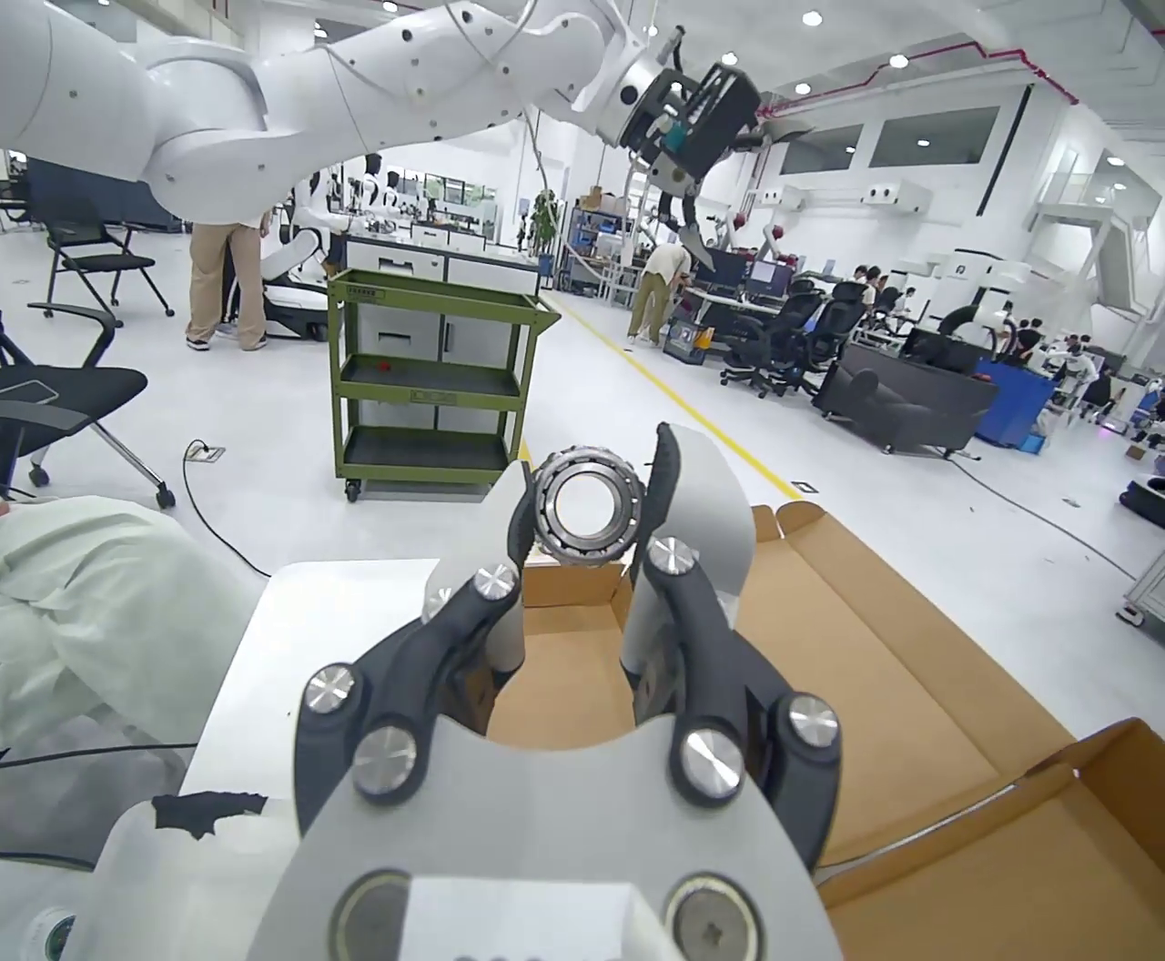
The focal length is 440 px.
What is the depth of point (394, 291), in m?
1.262
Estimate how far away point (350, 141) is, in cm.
35.5
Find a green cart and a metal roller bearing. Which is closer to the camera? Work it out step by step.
Green cart: at (430, 361), depth ≈ 167.4 cm
Metal roller bearing: at (596, 549), depth ≈ 12.4 cm
Compare the depths: 12.4 < 167.4
Closer to the camera: metal roller bearing
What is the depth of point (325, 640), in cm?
44.9
